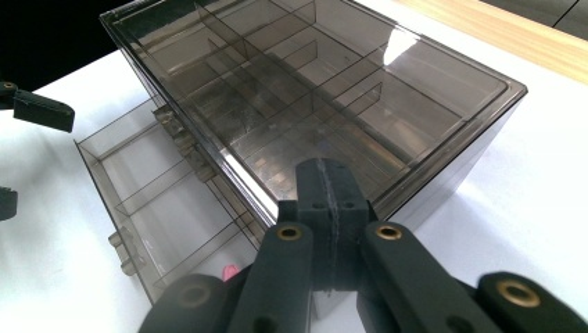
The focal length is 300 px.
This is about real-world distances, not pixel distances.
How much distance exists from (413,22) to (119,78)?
1.110 ft

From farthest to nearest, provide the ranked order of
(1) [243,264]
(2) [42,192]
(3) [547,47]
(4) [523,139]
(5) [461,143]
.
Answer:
(3) [547,47], (2) [42,192], (4) [523,139], (1) [243,264], (5) [461,143]

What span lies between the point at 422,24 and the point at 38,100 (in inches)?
14.88

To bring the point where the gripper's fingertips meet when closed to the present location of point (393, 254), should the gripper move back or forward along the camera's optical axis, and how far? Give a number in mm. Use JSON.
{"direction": "back", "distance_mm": 50}

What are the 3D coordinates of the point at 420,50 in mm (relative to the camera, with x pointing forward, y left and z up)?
(172, -73, 66)

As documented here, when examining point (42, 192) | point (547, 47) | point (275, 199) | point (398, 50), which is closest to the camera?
point (275, 199)

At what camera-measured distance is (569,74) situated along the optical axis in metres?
0.30

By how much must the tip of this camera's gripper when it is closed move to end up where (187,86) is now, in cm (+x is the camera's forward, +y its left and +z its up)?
(4.8, 6.5, 4.9)

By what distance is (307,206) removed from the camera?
0.08 meters

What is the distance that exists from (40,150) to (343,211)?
334 mm

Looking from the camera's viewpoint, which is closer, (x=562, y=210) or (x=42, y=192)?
(x=562, y=210)

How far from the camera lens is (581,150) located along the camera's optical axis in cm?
22.7

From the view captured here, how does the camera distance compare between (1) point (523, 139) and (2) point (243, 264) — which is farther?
(1) point (523, 139)

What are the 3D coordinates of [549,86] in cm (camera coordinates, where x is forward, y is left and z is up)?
(26.5, -22.7, 7.0)

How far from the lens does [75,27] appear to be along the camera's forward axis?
0.55 meters

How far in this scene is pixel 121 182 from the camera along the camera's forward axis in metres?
0.26

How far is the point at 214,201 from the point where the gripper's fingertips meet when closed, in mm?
145

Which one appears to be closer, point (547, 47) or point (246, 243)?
point (246, 243)

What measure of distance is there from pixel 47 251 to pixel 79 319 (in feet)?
0.22

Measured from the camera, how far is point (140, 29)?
21.6 centimetres

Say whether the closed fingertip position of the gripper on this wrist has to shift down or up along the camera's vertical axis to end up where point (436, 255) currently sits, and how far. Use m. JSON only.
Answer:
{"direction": "down", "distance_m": 0.052}

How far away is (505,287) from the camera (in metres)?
0.06

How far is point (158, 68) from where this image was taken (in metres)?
0.17

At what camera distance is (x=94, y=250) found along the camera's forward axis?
226mm

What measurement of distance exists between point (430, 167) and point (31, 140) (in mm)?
363

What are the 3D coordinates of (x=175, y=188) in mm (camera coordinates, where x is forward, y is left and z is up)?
(248, 97, -18)

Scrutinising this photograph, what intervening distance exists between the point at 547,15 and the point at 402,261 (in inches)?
61.84
